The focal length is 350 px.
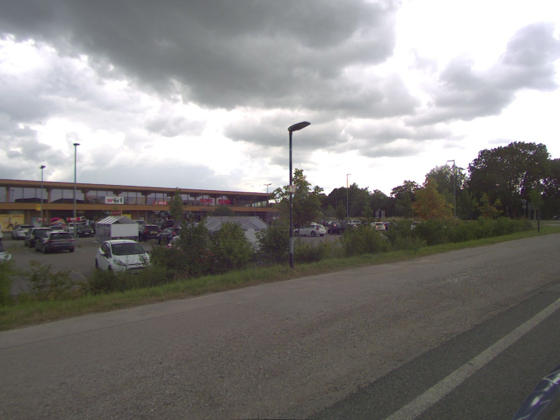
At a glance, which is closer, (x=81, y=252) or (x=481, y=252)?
(x=481, y=252)

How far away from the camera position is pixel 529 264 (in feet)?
32.6

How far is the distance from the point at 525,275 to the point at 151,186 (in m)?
71.0

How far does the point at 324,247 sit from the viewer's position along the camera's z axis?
13953mm

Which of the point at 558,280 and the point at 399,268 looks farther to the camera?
the point at 399,268

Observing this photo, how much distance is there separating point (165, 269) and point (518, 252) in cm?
1300

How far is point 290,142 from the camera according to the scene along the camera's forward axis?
9997mm

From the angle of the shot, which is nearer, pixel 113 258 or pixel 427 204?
pixel 113 258

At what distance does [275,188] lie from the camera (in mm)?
16999

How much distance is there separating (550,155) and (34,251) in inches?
3544

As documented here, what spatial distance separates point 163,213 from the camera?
67.9 meters

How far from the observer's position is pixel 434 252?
45.8 feet

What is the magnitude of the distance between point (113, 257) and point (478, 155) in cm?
8551

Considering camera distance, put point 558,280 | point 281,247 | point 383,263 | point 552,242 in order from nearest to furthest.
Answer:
point 558,280, point 383,263, point 281,247, point 552,242

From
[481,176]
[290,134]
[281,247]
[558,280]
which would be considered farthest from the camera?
[481,176]

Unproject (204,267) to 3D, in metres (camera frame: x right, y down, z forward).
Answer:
(-2.81, 2.06, 12.90)

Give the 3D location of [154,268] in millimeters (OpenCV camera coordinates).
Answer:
(-3654, 1653, 10083)

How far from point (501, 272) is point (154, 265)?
9252mm

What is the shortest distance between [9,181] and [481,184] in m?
91.4

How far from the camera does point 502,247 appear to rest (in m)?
15.4

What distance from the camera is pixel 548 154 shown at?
70.9 m

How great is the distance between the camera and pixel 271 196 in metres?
17.2

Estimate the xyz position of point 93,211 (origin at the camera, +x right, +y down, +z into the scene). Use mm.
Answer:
(-35929, 342, 66223)
